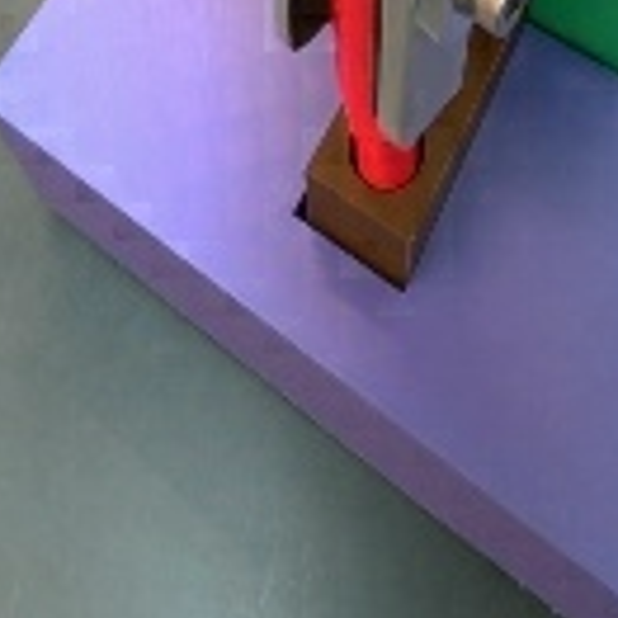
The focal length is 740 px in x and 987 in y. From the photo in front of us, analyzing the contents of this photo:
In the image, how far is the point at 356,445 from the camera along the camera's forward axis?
22.1cm

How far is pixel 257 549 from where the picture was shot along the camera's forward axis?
9.00 inches

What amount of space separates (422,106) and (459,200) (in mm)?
61

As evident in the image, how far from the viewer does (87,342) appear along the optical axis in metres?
0.251

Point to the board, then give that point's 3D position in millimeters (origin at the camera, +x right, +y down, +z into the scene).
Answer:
[186,167], at (-34, -30, 204)

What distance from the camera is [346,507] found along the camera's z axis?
230 mm

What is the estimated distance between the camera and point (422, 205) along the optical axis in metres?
0.178

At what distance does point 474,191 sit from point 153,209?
0.087 m

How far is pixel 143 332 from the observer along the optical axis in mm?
250

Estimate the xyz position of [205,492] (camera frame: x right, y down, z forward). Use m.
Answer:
(-0.032, 0.042, 0.234)

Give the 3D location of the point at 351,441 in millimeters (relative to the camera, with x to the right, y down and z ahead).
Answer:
(13, 29, 220)

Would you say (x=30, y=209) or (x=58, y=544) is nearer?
(x=58, y=544)

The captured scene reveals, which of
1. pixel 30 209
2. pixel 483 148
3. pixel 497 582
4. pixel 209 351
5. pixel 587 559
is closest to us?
pixel 587 559

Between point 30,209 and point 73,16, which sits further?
point 30,209

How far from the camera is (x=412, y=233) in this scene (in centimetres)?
17.5

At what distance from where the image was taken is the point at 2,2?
0.295 meters

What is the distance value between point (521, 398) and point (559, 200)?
43 mm

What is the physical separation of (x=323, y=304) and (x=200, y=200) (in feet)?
0.134
